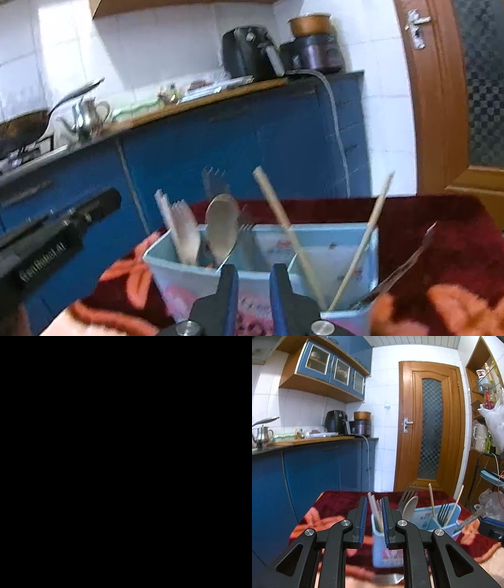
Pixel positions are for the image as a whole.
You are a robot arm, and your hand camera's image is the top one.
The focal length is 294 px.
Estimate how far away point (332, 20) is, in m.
1.330
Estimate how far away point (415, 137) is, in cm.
125.0
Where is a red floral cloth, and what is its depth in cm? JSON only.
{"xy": [465, 273], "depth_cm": 25.1}
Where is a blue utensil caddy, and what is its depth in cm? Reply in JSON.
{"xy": [202, 278], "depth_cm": 21.0}
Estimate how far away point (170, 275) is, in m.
0.230
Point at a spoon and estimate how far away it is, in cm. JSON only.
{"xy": [222, 225], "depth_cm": 25.1}
